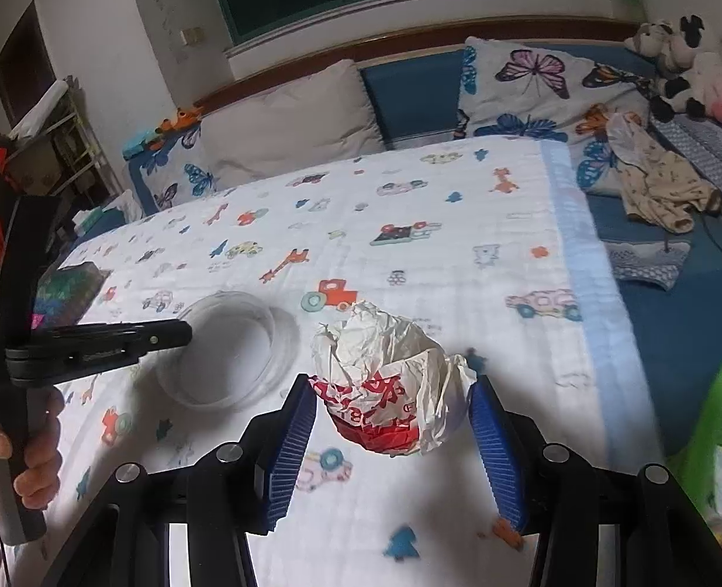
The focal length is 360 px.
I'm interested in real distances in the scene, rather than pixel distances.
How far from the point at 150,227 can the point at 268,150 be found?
59.9cm

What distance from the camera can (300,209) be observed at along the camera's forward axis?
0.392 meters

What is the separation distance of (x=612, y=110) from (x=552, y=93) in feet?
0.602

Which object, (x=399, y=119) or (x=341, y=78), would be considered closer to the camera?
(x=341, y=78)

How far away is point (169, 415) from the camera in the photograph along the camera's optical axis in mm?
225

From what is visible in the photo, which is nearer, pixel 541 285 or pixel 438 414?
pixel 438 414

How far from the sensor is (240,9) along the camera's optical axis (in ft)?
4.962

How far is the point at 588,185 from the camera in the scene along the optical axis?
2.396 ft

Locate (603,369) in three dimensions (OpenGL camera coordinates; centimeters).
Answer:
(12.6, -4.1, -15.5)

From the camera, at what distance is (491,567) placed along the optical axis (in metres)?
0.110

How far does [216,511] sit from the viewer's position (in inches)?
2.14

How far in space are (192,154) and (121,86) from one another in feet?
2.349

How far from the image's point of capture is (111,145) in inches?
58.03

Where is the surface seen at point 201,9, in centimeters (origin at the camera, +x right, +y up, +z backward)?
(-90.7, 152.3, -135.9)

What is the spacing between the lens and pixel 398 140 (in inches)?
42.34

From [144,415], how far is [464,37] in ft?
4.699

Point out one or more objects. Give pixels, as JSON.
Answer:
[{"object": "dark box", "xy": [67, 288]}]

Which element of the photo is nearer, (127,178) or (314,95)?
(314,95)
